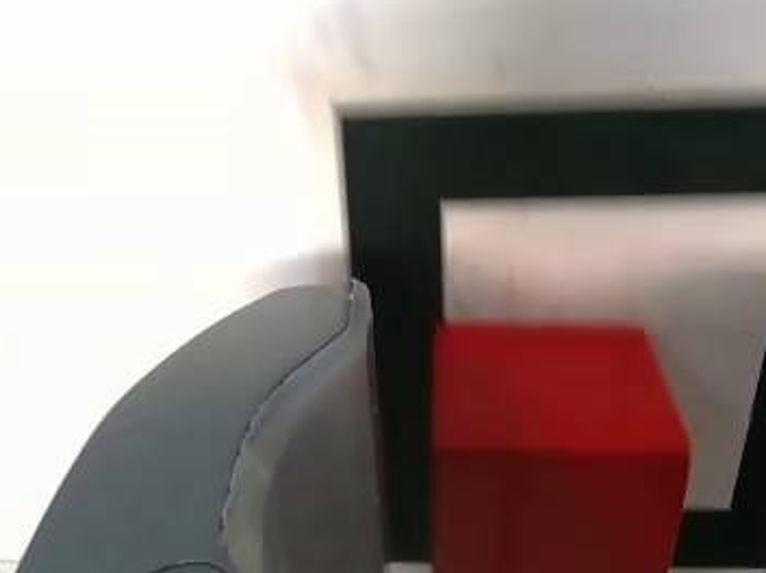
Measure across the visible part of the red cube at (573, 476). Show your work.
Real size ≈ 4.0 cm
Edges: (431, 474), (685, 478)
Apparent size = sqrt((685 - 431)^2 + (478 - 474)^2) = 254 px
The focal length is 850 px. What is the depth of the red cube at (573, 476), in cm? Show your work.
Depth = focal length * real size / apparent size = 850 * 4.0 / 254 = 13.4 cm
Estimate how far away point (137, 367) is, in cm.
17.7
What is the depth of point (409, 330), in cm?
16.6
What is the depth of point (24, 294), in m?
0.170
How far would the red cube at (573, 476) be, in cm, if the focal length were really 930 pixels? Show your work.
Depth = focal length * real size / apparent size = 930 * 4.0 / 254 = 14.6 cm
